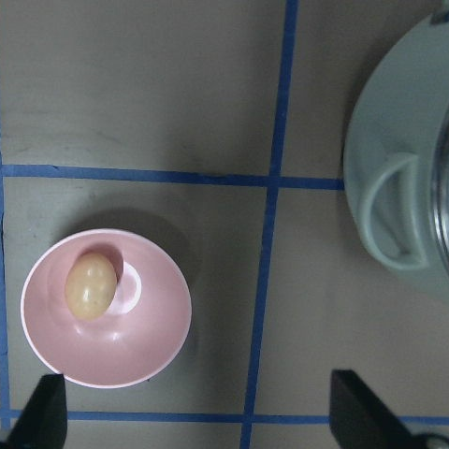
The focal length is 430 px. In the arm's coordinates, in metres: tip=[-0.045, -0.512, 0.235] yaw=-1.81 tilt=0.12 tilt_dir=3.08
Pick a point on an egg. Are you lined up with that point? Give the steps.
Egg: at (90, 285)
Where the gripper would land: (168, 232)
Offset right in the picture ~ -0.066 m
Offset up in the picture ~ -0.035 m
Picture right, in the arm's axes = (cos(yaw), sin(yaw)) = (cos(-1.81), sin(-1.81)) = (-0.237, -0.972)
Picture up, in the arm's axes = (-sin(yaw), cos(yaw)) = (0.972, -0.237)
Move = offset right * picture right + offset up * picture up = -0.066 * (-0.237, -0.972) + (-0.035) * (0.972, -0.237) = (-0.018, 0.072) m
New position = tip + move = (-0.045, -0.512) + (-0.018, 0.072) = (-0.063, -0.440) m
Distance to move = sqrt((-0.018)**2 + 0.072**2) = 0.074 m
Lined up (within 0.02 m)? 0.074 >= 0.02, so no
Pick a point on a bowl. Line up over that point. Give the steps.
Bowl: at (122, 348)
Where the gripper would land: (168, 232)
Offset right in the picture ~ -0.043 m
Offset up in the picture ~ -0.099 m
Picture right, in the arm's axes = (cos(yaw), sin(yaw)) = (cos(-1.81), sin(-1.81)) = (-0.237, -0.972)
Picture up, in the arm's axes = (-sin(yaw), cos(yaw)) = (0.972, -0.237)
Move = offset right * picture right + offset up * picture up = -0.043 * (-0.237, -0.972) + (-0.099) * (0.972, -0.237) = (-0.086, 0.065) m
New position = tip + move = (-0.045, -0.512) + (-0.086, 0.065) = (-0.131, -0.447) m
Distance to move = sqrt((-0.086)**2 + 0.065**2) = 0.108 m
Lined up before moving (within 0.02 m)? 0.108 >= 0.02, so no
